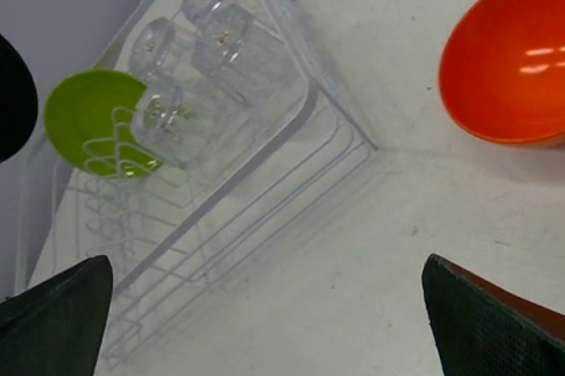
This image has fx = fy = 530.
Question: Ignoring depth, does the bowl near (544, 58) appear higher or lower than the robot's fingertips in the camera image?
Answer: higher

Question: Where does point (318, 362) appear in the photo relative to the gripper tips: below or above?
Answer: below

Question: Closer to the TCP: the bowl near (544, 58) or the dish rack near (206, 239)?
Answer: the bowl

